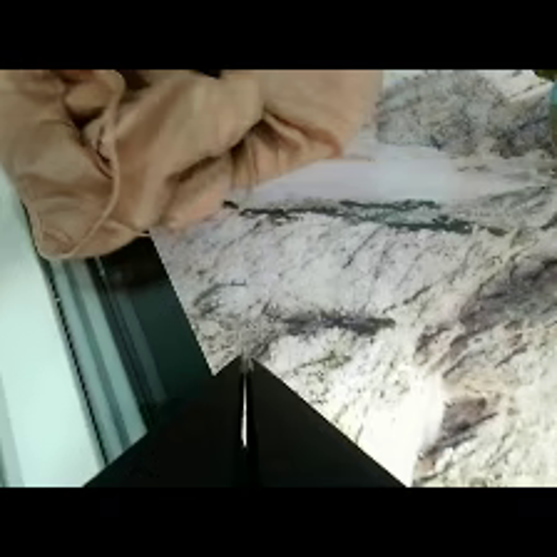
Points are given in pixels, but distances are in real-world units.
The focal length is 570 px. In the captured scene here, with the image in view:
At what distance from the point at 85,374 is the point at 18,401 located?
0.065 m

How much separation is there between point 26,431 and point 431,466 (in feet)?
1.087

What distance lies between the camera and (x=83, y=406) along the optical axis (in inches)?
19.33

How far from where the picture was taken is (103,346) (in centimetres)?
51.5

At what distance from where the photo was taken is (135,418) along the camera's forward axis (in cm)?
46.9

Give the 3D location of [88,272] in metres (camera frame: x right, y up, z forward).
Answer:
(-0.152, 0.036, 0.564)

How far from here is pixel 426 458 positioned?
0.379 meters

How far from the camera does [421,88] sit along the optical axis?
574 millimetres

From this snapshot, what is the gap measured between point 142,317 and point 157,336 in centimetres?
2.9

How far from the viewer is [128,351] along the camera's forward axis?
0.502 metres

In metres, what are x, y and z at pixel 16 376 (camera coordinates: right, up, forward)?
(-0.207, -0.062, 0.523)

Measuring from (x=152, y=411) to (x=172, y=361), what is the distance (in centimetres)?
4.5

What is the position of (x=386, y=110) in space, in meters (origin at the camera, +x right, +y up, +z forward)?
(0.144, 0.197, 0.566)

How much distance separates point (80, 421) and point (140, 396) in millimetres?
57

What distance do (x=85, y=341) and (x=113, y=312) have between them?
1.46 inches

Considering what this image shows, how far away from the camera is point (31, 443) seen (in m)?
0.484

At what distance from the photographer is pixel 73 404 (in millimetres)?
494

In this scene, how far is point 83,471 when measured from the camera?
0.460 metres
